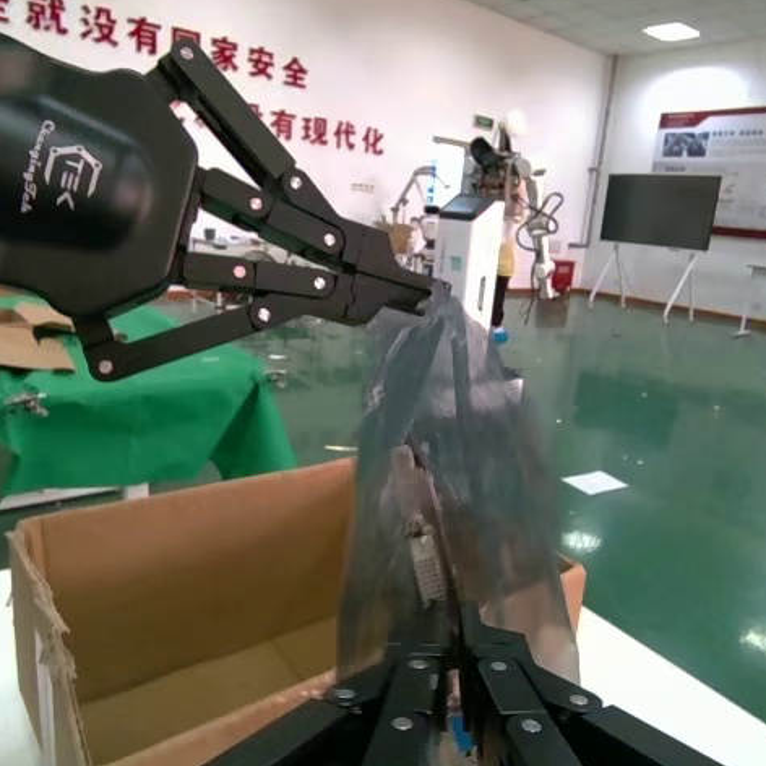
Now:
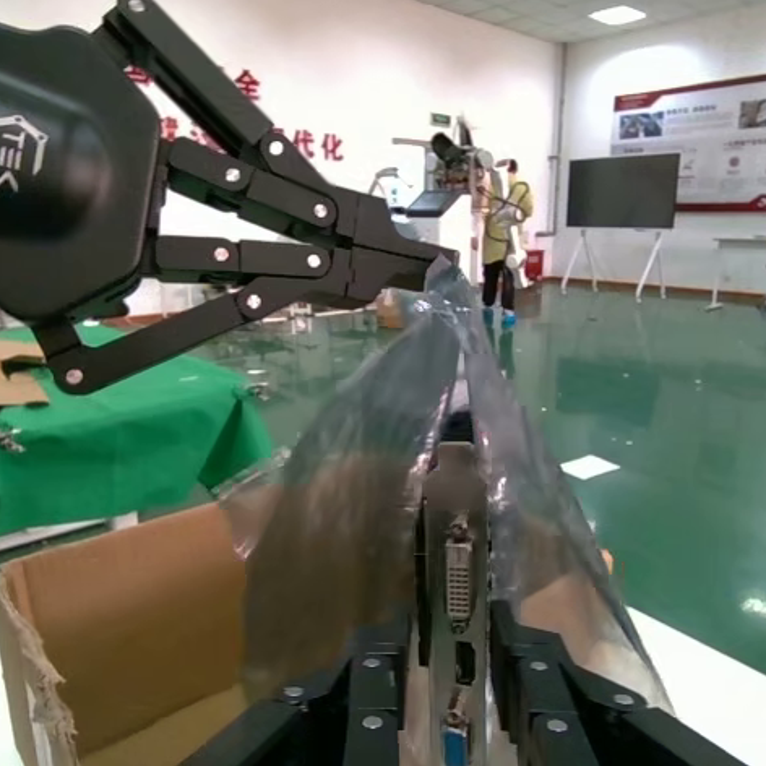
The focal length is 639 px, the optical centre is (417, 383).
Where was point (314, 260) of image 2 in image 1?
[319, 282]
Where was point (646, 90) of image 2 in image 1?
[694, 109]
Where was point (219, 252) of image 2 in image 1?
[238, 270]
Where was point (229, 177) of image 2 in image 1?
[253, 205]
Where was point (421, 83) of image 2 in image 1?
[466, 85]
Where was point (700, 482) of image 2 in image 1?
[707, 509]
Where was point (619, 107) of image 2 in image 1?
[664, 125]
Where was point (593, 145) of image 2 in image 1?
[634, 160]
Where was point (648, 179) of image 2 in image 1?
[686, 199]
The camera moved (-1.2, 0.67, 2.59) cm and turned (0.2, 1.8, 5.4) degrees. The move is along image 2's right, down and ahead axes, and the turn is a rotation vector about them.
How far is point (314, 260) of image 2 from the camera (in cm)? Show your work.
Same point in image 1: (319, 282)
Lens distortion: small
Without the rotation = (319, 282) rotated by (-0.2, -1.8, -5.4) degrees = (289, 294)
Parallax in y = 294 - 260 = 34 px
Pixels from centre = 294 - 383 = -89 px
Depth = (focal length · move down - pixels from centre · move ahead) / parallax = (639 · 0.67 - (-89) · 2.59) / 34 = (428.13 - (-230.51)) / 34 = 658.64 / 34 = 19.4 cm
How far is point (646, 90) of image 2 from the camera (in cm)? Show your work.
Same point in image 1: (694, 109)
Lens distortion: small
Without the rotation = (694, 109) rotated by (-0.2, -1.8, -5.4) degrees = (644, 91)
Parallax in x = 644 - 646 = -2 px, too small to triangulate
Depth by eye ≈ 643.8 cm
